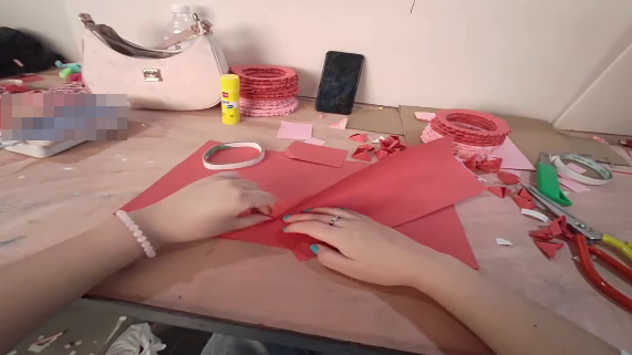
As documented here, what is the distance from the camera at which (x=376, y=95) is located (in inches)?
27.86

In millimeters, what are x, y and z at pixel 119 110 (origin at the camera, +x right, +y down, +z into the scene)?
(-318, -146, 561)

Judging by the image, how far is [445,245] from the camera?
401mm

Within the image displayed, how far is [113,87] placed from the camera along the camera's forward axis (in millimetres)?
588

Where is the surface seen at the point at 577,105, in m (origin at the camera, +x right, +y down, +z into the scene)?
(0.550, -0.198, 0.683)

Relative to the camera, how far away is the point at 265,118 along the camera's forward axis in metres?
0.64

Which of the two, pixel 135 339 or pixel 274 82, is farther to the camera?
pixel 135 339

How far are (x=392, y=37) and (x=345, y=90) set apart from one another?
0.527 ft

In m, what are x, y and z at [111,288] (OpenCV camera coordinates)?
(-0.170, 0.120, 0.325)

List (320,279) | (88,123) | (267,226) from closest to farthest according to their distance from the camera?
(320,279), (267,226), (88,123)

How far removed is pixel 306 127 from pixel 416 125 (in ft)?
0.74

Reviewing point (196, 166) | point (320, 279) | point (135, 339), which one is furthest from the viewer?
point (135, 339)

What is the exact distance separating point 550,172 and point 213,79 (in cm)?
59.2

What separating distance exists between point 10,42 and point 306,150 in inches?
28.50

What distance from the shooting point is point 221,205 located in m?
0.33

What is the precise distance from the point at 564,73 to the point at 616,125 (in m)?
0.24

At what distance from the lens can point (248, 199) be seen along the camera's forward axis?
342mm

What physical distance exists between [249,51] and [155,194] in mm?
441

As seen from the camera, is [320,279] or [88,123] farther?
[88,123]

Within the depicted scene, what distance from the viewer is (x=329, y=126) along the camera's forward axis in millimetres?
623

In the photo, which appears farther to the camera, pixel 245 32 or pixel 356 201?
pixel 245 32

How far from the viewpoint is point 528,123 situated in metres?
0.71

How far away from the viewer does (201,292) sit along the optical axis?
0.32 meters
